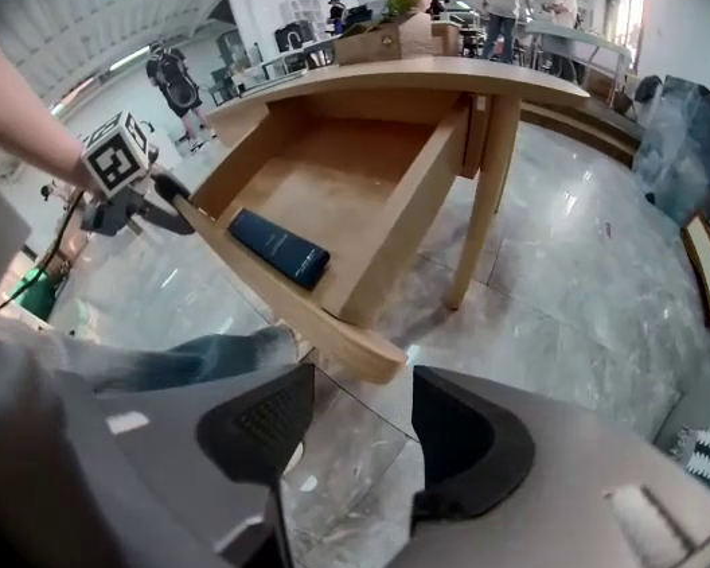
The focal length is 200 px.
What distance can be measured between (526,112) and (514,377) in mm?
1893

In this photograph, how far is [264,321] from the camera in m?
0.530

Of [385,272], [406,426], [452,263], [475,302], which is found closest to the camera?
[385,272]

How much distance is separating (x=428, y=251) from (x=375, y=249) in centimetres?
47.6

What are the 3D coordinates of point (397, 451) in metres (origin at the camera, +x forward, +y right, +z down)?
(0.330, 0.078, 0.325)

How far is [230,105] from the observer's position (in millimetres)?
297

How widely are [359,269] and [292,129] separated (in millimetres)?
374

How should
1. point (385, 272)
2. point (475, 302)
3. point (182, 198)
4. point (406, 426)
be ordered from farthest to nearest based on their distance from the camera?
point (475, 302)
point (406, 426)
point (182, 198)
point (385, 272)

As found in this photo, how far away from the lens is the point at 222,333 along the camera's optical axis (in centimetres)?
53.8

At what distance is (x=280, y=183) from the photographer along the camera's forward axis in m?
0.288

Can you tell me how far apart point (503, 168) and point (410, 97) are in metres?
0.155

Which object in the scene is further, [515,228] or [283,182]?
[515,228]

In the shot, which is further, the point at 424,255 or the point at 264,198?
the point at 424,255

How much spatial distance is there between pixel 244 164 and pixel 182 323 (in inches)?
23.73

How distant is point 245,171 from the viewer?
1.007 feet

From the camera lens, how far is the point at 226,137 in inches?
17.78

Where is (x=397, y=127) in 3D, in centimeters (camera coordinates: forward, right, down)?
(24.5, 6.1, -23.0)

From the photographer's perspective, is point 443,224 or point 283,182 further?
point 443,224

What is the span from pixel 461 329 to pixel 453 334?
24mm

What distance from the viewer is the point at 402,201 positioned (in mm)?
129

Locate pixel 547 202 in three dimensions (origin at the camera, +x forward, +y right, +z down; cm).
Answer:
(55.8, 74.7, -30.2)

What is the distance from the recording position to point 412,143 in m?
0.228

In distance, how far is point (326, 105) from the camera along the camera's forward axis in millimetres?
281
